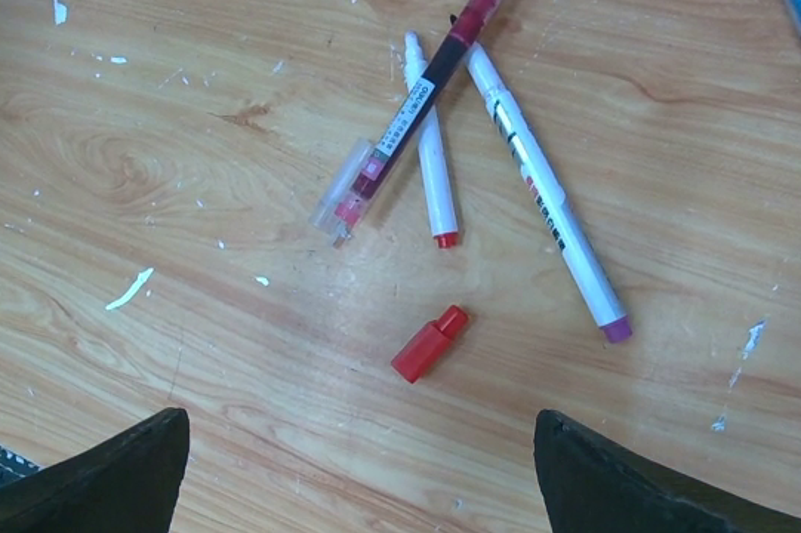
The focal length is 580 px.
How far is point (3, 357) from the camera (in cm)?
30.6
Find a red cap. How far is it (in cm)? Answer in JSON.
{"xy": [436, 335], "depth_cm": 22.2}
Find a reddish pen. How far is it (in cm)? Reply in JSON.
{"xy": [344, 205], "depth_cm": 22.0}
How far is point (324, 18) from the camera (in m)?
0.234
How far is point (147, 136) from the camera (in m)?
0.265
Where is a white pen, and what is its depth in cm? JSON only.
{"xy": [600, 298], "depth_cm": 20.5}
